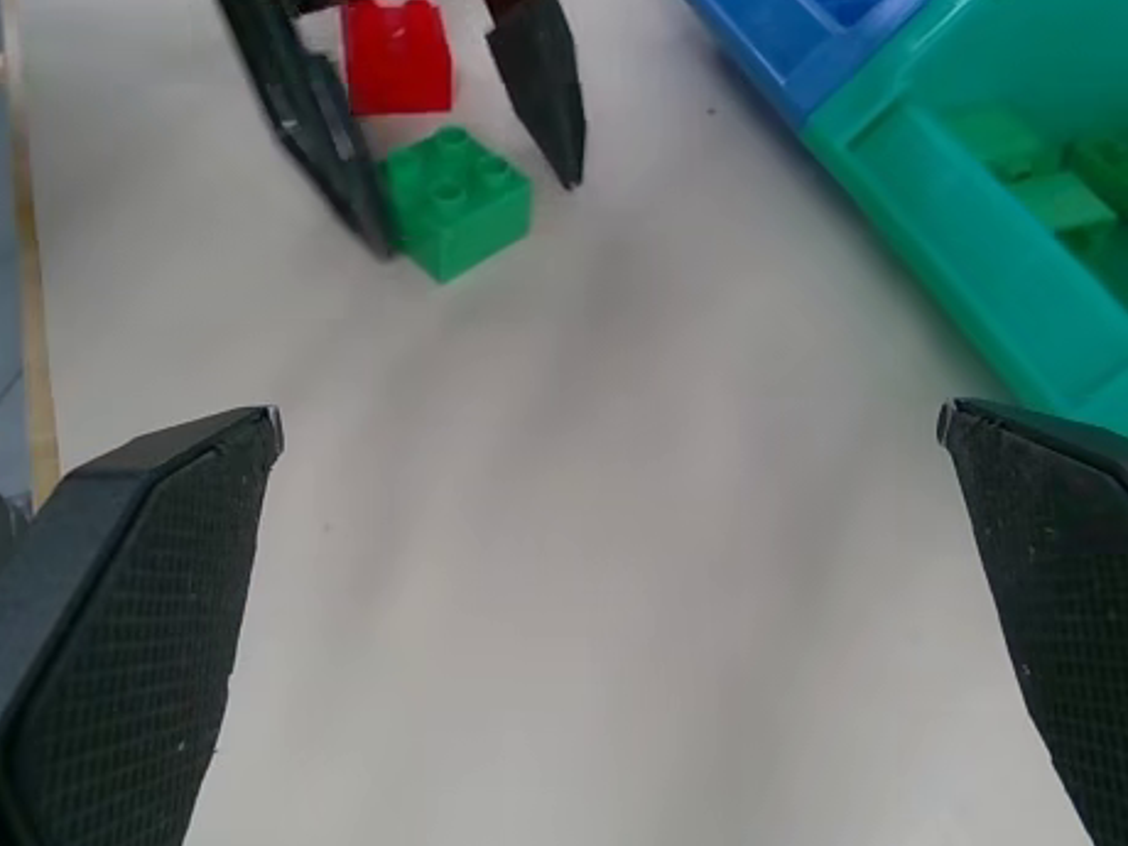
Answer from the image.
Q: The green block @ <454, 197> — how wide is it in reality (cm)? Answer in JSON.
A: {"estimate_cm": 3.3}
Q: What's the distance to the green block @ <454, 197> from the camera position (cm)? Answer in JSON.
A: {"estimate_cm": 24.1}
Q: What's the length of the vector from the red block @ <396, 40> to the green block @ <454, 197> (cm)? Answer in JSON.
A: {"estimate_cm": 6.4}
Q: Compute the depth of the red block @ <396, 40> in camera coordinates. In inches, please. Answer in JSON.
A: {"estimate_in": 10.8}
